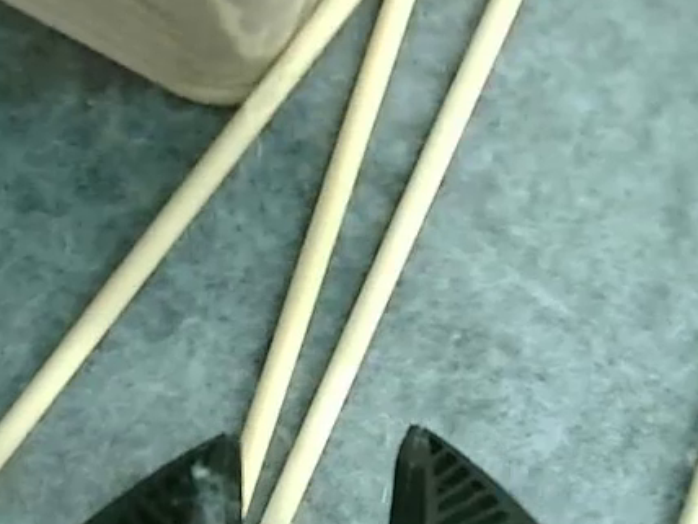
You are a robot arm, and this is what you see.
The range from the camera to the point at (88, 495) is 156mm.
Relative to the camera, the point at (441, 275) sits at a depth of 149mm.
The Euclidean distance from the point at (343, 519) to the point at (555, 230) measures 77mm.
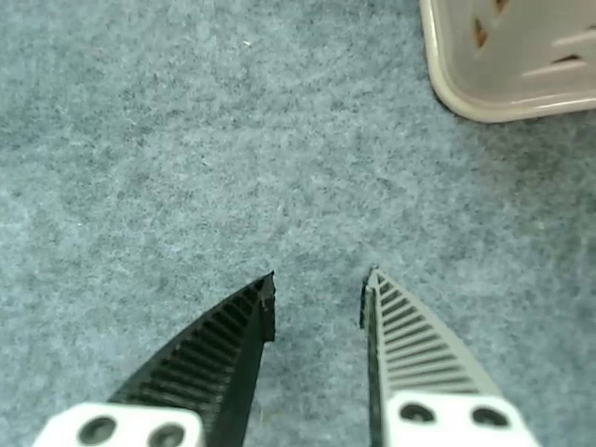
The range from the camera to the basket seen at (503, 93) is 114mm.
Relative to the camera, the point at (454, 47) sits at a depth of 112mm.
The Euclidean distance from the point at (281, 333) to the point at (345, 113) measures 70mm.
